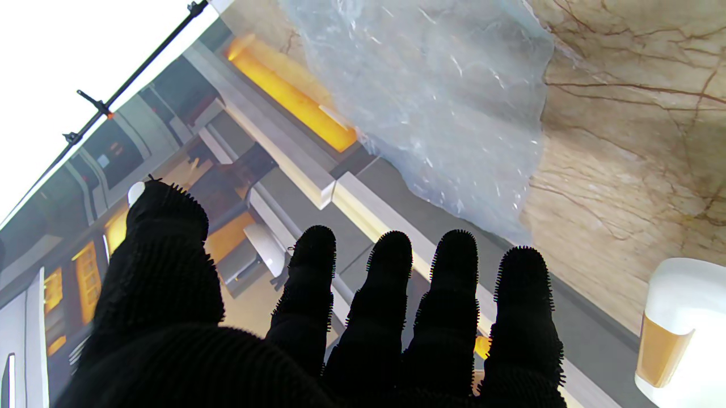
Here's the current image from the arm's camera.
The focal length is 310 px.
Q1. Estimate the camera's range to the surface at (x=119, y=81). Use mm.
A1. The depth is 1033 millimetres.

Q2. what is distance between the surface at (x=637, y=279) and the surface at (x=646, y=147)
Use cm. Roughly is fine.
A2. The distance is about 19 centimetres.

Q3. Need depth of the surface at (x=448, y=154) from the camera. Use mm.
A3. 409 millimetres or so.

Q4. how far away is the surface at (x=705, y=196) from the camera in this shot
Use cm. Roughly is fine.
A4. 18 centimetres, roughly.

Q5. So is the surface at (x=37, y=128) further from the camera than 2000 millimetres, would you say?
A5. No

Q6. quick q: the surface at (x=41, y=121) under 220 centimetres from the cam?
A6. Yes

